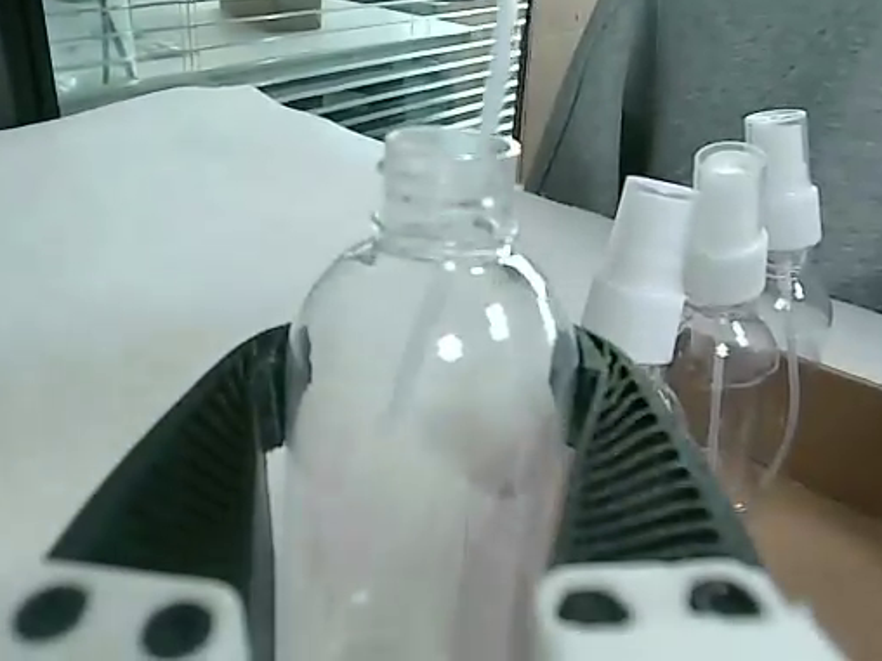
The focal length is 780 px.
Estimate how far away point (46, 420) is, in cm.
31.7
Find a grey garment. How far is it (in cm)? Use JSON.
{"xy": [730, 18], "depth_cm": 48.9}
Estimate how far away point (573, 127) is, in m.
0.592
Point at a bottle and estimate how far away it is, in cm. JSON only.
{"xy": [433, 347], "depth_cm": 11.4}
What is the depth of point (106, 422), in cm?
31.8
